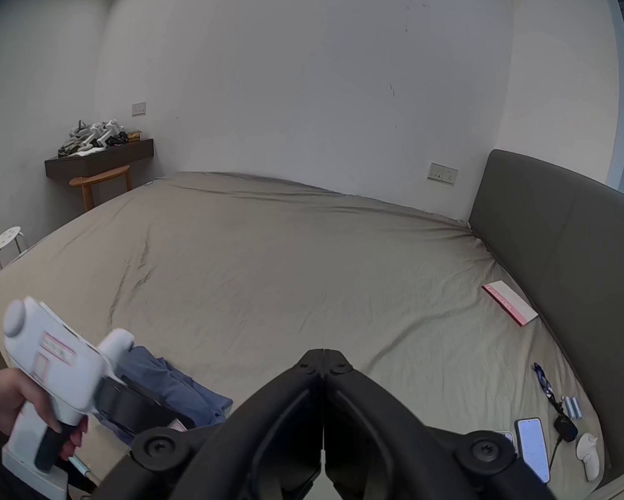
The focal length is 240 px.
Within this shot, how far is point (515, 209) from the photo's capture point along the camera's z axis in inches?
30.83

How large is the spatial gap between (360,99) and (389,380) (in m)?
1.293

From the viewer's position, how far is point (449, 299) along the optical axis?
0.613 meters

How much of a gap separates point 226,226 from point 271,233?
0.580 ft

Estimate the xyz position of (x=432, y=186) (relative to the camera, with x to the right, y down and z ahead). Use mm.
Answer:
(711, -380, 1247)

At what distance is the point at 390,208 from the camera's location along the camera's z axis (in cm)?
123.7

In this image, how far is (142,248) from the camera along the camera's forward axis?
0.650 meters

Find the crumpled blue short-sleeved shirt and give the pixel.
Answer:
(181, 386)

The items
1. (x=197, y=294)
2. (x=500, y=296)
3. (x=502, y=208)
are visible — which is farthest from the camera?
(x=502, y=208)

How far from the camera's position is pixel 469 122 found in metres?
1.014

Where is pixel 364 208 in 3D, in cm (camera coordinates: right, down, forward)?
(26.9, -21.7, 118.4)

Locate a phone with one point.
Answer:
(533, 448)

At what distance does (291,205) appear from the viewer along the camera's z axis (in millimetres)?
1098

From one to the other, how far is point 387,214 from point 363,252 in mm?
454

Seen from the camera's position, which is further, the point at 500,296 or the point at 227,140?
the point at 227,140

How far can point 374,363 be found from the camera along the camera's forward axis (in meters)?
0.418

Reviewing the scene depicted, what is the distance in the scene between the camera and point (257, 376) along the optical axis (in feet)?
1.219

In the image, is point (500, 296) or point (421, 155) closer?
point (500, 296)

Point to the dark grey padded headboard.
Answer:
[603, 276]

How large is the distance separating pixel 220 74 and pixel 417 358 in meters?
1.703
